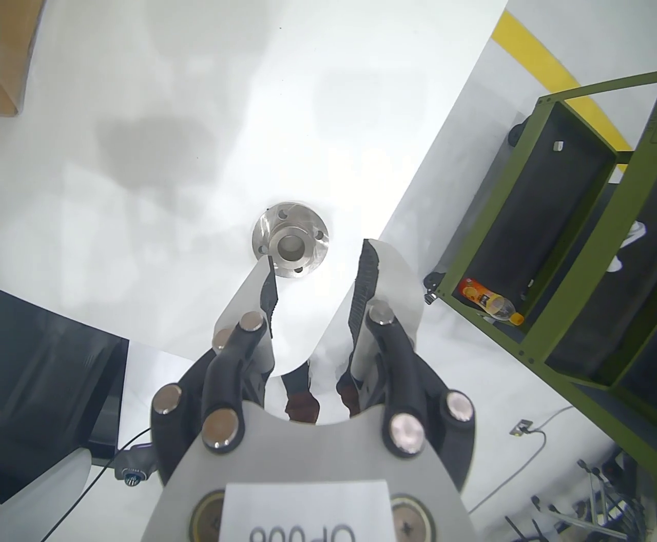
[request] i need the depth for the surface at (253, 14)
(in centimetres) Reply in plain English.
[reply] The distance between the lens and the surface at (253, 14) is 14.9 centimetres.
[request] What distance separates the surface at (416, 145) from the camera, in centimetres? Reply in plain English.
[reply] The photo places the surface at (416, 145) at a depth of 18.6 centimetres.
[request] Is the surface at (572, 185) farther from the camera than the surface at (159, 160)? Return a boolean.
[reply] true
